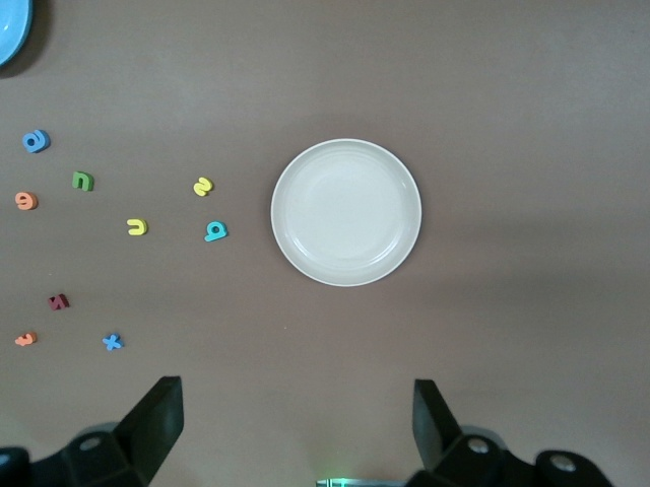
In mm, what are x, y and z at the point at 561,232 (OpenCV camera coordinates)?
(316, -17, 528)

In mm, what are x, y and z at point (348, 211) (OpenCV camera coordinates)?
(29, -46, 537)

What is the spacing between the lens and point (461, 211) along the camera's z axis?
0.530 meters

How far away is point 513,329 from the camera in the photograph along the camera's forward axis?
566mm

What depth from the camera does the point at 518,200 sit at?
0.521m

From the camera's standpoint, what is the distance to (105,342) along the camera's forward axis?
617 mm

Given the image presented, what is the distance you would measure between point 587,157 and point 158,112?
567 mm

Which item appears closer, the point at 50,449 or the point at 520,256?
the point at 520,256

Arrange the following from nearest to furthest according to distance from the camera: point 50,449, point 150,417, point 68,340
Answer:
point 150,417, point 68,340, point 50,449

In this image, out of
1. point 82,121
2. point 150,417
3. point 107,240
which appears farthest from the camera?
point 107,240

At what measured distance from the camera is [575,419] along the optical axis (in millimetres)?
596

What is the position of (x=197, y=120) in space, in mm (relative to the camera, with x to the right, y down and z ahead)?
(-175, -168, 526)

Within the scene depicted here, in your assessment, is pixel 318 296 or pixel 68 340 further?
pixel 68 340

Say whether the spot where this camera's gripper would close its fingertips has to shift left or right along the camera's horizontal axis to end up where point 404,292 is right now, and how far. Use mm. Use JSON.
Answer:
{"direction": "right", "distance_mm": 122}

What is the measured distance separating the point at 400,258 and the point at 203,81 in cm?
35.1

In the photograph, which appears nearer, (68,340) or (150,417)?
(150,417)

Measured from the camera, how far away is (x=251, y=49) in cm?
49.9

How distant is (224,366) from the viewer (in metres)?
0.618

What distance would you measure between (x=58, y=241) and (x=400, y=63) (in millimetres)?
552

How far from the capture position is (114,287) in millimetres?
597

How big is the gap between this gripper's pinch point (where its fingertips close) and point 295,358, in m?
0.458

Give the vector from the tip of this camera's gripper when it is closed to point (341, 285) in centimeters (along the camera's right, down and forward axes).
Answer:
(3.1, -0.3, 38.7)

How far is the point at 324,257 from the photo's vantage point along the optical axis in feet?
1.819

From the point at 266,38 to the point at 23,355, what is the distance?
0.630 m

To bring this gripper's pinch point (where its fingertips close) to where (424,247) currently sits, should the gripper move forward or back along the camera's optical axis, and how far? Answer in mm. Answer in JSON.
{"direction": "forward", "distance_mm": 382}

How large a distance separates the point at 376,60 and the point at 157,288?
44.8cm

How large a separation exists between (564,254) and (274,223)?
39.7 centimetres
